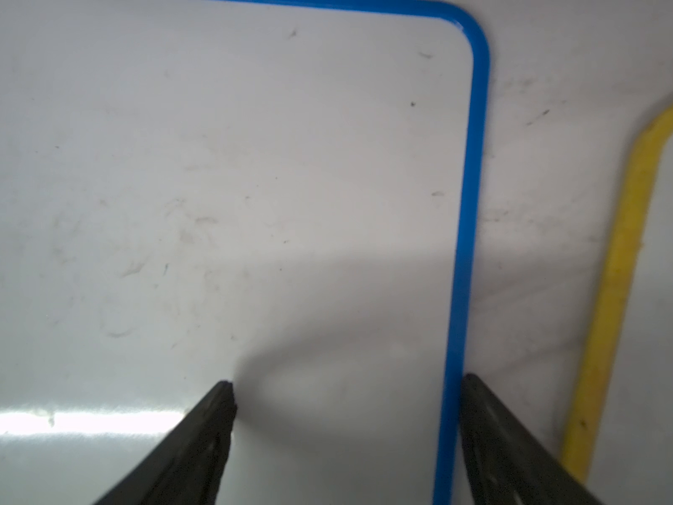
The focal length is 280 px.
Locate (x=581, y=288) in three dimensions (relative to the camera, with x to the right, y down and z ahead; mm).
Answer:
(76, 10, 86)

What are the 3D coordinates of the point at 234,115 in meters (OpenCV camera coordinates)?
(-0.036, -0.045, 0.098)

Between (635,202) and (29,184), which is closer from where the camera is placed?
(635,202)

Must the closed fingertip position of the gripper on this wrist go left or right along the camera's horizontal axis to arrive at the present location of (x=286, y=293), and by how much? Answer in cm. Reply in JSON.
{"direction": "left", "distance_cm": 1.9}

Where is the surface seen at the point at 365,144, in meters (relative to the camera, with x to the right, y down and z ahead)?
(0.010, -0.034, 0.095)

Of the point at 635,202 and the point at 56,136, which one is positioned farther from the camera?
the point at 56,136

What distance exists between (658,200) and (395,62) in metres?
0.09

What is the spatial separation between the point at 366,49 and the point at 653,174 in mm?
94

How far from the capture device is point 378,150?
94 millimetres

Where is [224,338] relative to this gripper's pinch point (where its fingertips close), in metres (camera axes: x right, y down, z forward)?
(-0.040, -0.020, 0.001)

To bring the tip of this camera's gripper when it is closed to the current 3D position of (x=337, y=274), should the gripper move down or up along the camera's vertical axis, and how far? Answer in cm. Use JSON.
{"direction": "up", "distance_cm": 4.1}

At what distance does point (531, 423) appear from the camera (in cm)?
8.9

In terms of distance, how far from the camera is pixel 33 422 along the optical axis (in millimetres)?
100

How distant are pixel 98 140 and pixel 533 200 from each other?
0.496 feet

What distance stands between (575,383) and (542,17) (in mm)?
112

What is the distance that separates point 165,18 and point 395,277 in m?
0.12

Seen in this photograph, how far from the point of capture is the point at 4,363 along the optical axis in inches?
3.97

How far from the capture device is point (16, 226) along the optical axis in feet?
0.33

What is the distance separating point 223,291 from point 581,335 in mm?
115

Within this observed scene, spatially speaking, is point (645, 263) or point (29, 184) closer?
point (645, 263)

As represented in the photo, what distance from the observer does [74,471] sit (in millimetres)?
99

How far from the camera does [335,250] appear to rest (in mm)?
95

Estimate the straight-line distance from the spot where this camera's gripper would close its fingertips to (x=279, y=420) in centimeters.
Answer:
2.2

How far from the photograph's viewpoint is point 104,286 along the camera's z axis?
0.327ft

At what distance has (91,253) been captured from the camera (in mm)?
100
